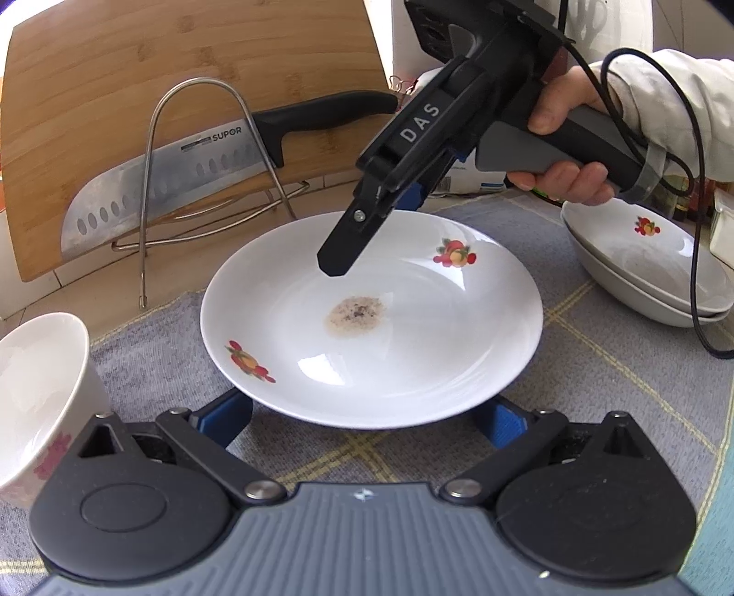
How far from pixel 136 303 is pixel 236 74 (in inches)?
7.83

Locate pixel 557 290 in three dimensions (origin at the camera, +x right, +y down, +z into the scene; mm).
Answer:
(142, -13, 221)

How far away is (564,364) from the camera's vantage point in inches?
6.60

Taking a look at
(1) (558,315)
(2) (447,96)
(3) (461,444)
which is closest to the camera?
(2) (447,96)

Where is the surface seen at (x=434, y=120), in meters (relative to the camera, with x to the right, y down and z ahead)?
(0.028, -0.073, 0.117)

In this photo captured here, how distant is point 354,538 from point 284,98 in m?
0.290

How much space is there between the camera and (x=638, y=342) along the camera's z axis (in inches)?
6.87

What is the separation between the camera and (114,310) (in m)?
0.220

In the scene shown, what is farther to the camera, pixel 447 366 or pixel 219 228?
pixel 219 228

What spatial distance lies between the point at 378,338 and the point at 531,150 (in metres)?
0.135

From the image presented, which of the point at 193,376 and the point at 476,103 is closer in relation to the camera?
the point at 476,103

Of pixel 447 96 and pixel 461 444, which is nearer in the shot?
pixel 447 96

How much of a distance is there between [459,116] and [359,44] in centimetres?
22.6

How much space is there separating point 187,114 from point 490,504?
280 millimetres

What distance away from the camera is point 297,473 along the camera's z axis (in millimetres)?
130

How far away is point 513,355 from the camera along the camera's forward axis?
135 mm

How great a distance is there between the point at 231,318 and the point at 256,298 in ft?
0.087

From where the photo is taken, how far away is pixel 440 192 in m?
0.357

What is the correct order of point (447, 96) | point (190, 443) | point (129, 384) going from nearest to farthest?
1. point (190, 443)
2. point (447, 96)
3. point (129, 384)

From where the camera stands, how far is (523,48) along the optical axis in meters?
0.113

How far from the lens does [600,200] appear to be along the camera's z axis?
0.157 m

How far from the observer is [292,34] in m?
0.225

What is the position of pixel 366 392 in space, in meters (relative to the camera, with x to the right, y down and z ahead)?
(0.002, 0.039, 0.155)
